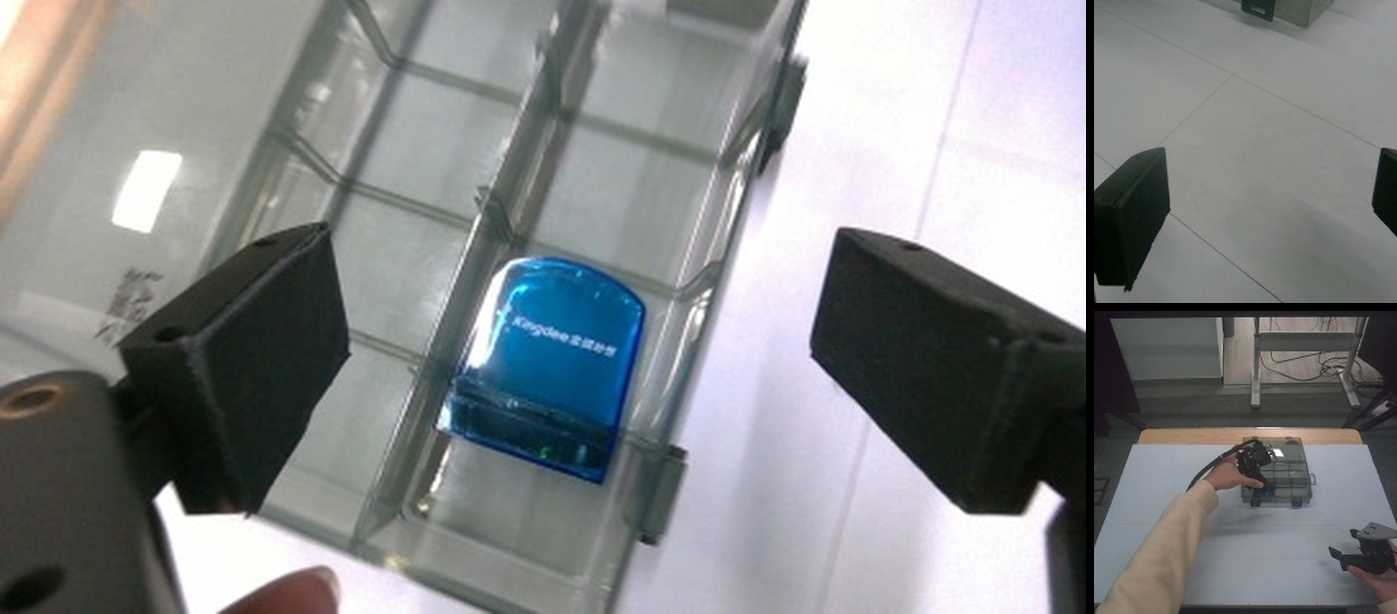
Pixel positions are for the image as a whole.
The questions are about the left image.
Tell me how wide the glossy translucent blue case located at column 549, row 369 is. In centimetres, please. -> Around 4.7 centimetres.
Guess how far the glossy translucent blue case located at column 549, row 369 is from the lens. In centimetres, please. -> Around 15.9 centimetres.
